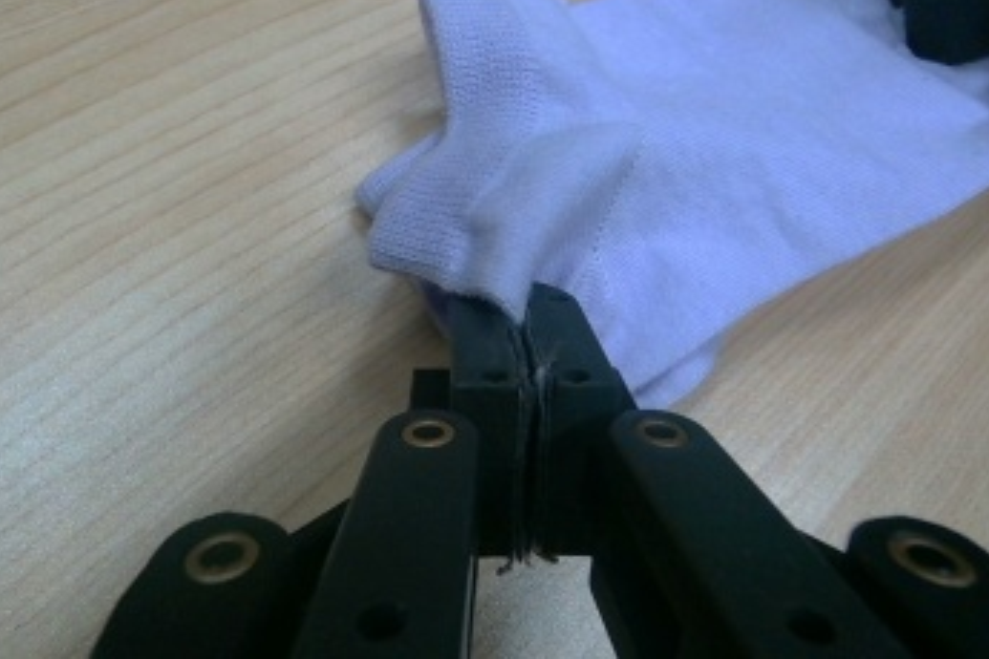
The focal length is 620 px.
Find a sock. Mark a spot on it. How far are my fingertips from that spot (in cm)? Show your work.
Where the fingertips would meet: at (503, 356), depth ≈ 11.4 cm
Sock: at (706, 133), depth ≈ 11.5 cm
Ahead = object depth - fingertip depth = 11.5 - 11.4 = 0.1 cm
Right of the fingertips ≈ 3.8 cm
Down from the fingertips ≈ -4.1 cm
Straight-line distance = sqrt(ahead^2 + right^2 + down^2) = sqrt(0.1^2 + 3.8^2 + (-4.1)^2) = 5.6 cm
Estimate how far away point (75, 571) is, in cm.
9.5
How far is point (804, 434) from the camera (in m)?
0.12
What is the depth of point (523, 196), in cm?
9.3
